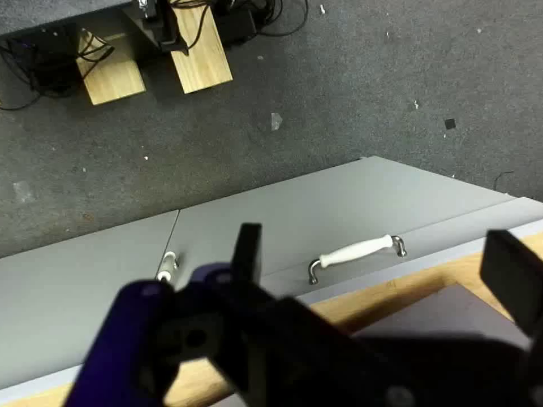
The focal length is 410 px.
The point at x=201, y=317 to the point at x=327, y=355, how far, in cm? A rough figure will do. 4 centimeters
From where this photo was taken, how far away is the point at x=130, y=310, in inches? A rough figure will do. 4 inches
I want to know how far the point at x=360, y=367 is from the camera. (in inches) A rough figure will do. 3 inches
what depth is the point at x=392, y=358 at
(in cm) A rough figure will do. 9 centimeters
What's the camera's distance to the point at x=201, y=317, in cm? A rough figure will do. 11 centimeters
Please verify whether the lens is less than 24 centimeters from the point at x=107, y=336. yes
